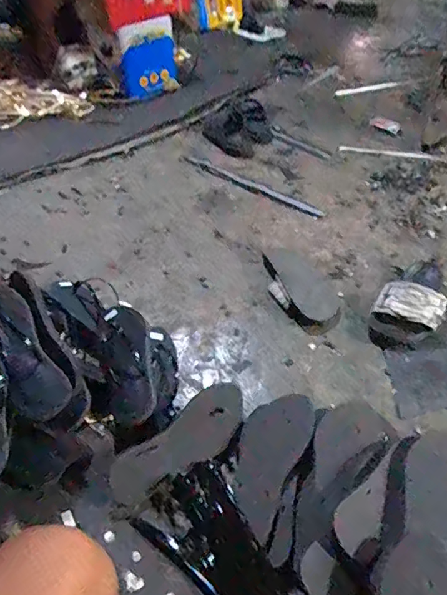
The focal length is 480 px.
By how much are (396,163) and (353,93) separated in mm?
469

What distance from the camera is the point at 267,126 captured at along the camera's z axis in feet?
5.028

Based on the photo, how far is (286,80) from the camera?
180.3cm

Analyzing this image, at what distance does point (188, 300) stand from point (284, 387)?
0.887 ft

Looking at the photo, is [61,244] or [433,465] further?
[61,244]

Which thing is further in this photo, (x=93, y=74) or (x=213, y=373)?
(x=93, y=74)

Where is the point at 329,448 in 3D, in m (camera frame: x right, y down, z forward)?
(0.148, 0.210, 0.663)

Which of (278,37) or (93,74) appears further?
(278,37)

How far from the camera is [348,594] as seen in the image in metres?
0.539

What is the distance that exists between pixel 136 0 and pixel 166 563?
5.153 ft

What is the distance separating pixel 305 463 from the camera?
654 mm

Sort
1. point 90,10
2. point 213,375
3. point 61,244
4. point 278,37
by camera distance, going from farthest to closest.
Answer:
1. point 278,37
2. point 90,10
3. point 61,244
4. point 213,375

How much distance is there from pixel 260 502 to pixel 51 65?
70.62 inches

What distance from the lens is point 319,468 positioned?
2.117 ft

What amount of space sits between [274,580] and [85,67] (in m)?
1.766

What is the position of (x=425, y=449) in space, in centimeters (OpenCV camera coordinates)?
(26.9, 20.2, 63.4)

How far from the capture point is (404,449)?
25.05 inches

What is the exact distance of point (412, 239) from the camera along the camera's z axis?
112.6 centimetres

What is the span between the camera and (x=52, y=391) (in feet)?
2.117

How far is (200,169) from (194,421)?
87.5cm

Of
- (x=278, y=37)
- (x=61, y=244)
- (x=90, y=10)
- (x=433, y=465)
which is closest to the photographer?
(x=433, y=465)

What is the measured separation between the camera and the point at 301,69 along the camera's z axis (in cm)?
188.0

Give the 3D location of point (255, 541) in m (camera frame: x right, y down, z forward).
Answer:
(0.039, 0.304, 0.593)
